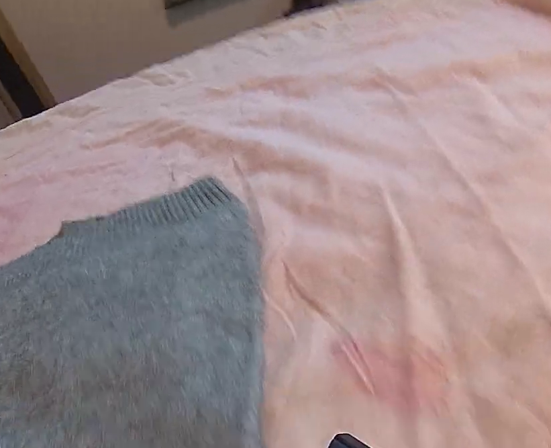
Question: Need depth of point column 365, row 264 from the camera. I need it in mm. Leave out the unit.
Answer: 235

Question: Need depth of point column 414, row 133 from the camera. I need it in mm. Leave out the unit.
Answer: 317

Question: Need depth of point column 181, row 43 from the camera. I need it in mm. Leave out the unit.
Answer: 1425

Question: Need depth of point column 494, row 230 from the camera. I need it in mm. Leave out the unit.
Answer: 226

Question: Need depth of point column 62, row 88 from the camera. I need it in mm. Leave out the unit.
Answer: 1439

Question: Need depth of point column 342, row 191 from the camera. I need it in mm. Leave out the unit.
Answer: 287

